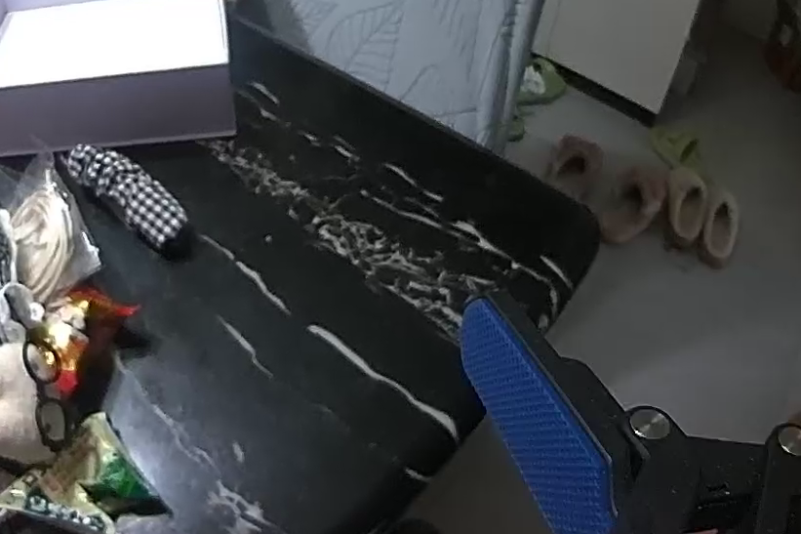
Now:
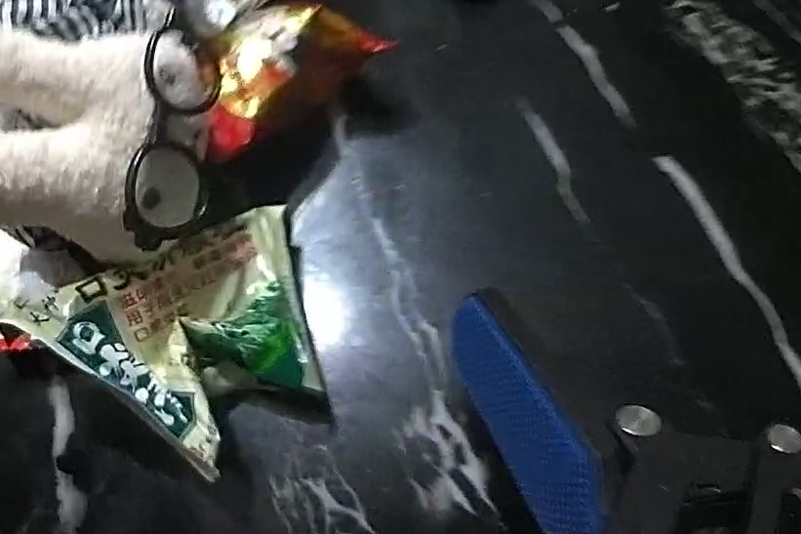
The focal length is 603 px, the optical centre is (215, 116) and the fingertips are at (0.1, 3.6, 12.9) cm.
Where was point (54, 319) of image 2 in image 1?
[16, 499]
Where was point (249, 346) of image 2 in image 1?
[116, 484]
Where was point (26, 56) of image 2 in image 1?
out of view
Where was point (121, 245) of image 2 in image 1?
[41, 453]
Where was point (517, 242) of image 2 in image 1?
[236, 396]
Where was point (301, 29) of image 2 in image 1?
[85, 314]
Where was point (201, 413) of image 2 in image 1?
[107, 521]
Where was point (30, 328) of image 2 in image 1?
[8, 508]
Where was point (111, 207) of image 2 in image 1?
[32, 437]
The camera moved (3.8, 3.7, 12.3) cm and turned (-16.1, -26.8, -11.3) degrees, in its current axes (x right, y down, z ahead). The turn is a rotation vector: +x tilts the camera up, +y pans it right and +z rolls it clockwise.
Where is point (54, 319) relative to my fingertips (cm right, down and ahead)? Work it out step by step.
Match in image 1: (16, 499)
Lens distortion: too large to triangulate
Depth ≈ 11.9 cm
Right of the camera ≈ -3.4 cm
Down from the camera ≈ 4.3 cm
From the fingertips = (right, down, depth) − fingertips = (-3.4, 4.3, 11.9) − (0.1, 3.6, 12.9) = (-3.5, 0.7, -1.0) cm
Would the fingertips close on that exact spot? maybe
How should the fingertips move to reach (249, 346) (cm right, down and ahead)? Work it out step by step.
Match in image 1: (116, 484)
Lens distortion: too large to triangulate
Depth ≈ 12.1 cm
Right of the camera ≈ 0.7 cm
Down from the camera ≈ 4.9 cm
From the fingertips = (right, down, depth) − fingertips = (0.7, 4.9, 12.1) − (0.1, 3.6, 12.9) = (0.6, 1.3, -0.8) cm
Would the fingertips close on that exact spot? yes
